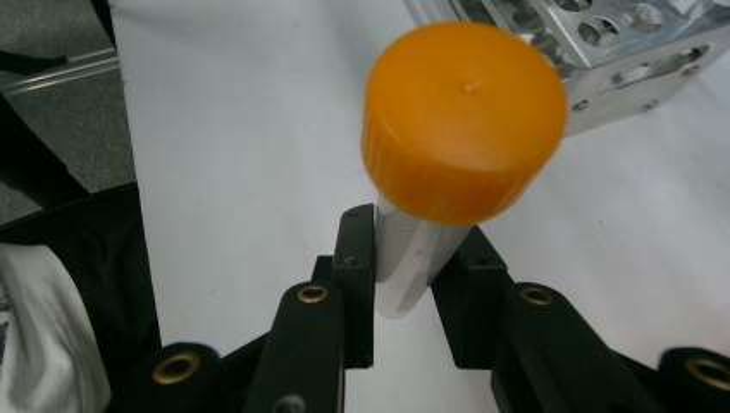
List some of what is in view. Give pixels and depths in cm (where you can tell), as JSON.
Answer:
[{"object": "clear tube", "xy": [414, 258]}, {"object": "orange cap", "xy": [465, 121], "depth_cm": 4.1}]

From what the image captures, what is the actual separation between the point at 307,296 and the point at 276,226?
159 millimetres

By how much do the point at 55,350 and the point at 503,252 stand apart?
319 mm

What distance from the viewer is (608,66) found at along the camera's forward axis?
6.80 inches

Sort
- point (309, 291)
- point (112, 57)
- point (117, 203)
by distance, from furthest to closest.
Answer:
point (112, 57)
point (117, 203)
point (309, 291)

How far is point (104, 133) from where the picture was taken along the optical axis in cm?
102.6

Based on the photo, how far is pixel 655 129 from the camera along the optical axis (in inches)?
9.45

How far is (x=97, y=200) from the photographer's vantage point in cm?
43.0

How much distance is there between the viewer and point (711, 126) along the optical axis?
240mm

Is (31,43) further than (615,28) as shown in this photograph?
Yes

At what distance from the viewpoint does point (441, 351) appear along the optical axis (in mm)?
196

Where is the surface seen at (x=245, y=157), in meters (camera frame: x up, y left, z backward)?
(0.031, 0.077, -0.240)

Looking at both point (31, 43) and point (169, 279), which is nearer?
point (169, 279)

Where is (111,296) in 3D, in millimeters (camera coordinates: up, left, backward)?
(-77, 215, -315)

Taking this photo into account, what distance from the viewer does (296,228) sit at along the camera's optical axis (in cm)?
22.2

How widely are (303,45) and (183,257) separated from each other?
0.552ft

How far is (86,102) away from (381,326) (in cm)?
123.4

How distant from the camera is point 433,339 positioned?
0.649 feet
